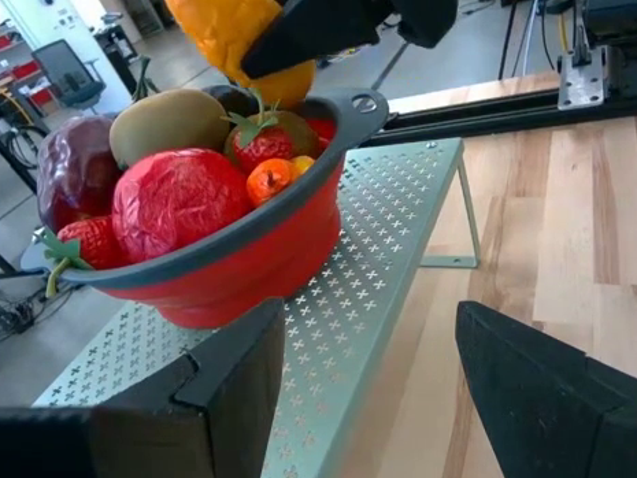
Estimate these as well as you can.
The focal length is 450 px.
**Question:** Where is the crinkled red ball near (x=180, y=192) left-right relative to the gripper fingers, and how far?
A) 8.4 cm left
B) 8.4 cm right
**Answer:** A

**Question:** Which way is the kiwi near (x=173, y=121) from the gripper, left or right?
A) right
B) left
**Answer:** B

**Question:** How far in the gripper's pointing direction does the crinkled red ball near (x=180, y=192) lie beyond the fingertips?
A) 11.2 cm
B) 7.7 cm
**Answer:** A

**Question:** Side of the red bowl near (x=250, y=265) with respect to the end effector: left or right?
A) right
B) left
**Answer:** B

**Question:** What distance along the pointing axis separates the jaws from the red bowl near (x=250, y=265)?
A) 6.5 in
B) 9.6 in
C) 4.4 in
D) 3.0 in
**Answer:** C

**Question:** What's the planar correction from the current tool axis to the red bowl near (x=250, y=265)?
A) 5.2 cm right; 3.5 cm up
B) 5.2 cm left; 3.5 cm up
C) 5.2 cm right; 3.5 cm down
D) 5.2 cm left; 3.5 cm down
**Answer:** D

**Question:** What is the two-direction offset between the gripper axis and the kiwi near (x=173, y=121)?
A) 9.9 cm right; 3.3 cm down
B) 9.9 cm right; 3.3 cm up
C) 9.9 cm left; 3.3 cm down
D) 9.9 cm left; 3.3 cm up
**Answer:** D

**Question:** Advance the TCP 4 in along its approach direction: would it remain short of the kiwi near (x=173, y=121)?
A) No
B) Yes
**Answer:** B

